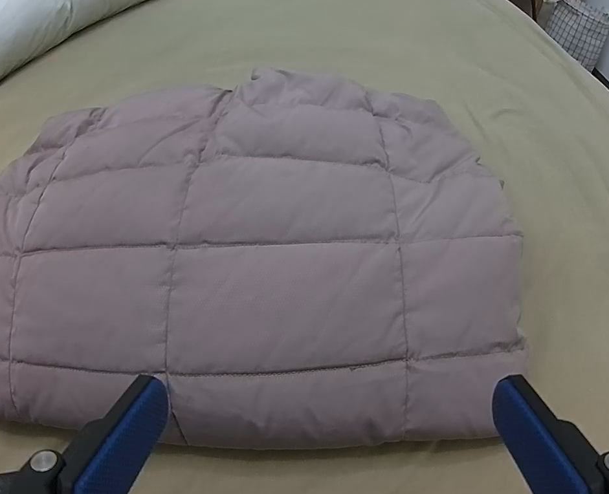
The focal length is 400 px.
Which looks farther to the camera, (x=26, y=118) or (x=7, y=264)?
(x=26, y=118)

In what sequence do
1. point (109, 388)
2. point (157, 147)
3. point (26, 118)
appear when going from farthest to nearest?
point (26, 118) → point (157, 147) → point (109, 388)

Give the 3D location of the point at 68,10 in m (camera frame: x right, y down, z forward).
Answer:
(-0.557, -0.550, 0.686)

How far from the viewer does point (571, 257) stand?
11.65 inches

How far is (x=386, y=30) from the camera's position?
0.610 metres

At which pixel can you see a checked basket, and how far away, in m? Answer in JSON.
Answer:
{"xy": [580, 28], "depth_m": 1.453}

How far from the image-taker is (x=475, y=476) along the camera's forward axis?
20.6cm

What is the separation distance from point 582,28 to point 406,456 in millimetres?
2224

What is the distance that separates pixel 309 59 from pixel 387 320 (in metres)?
0.446

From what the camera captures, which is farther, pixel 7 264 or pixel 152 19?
pixel 152 19

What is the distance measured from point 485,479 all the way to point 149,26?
0.914 meters

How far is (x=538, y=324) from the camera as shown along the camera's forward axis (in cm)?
26.2

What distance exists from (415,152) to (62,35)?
90.1 centimetres

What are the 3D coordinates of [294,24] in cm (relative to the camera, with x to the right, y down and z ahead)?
(-2.4, -40.0, 63.8)

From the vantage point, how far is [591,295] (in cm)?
27.2

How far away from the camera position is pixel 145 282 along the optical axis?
24.1cm

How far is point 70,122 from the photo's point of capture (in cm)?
35.6

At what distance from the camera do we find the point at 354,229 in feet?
0.853
